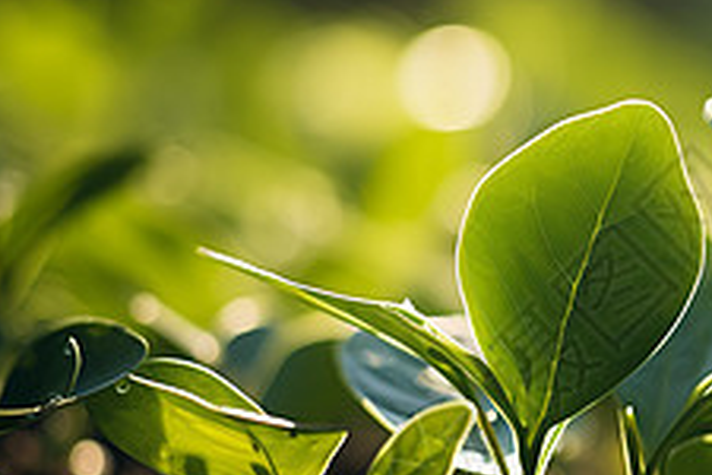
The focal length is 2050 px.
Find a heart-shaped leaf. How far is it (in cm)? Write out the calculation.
Pixel: (580, 258)
Endpoints: (520, 429), (634, 102)
Size in pixels = √((634 - 520)² + (429 - 102)²) = 346 px
Actual size ≈ 4.7 cm
Distance = focal length · actual size / size in pixels = 2050 · 4.7 / 346 = 27.8 cm
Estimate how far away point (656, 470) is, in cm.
30.9
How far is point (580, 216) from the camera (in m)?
0.277
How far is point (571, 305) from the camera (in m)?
0.281
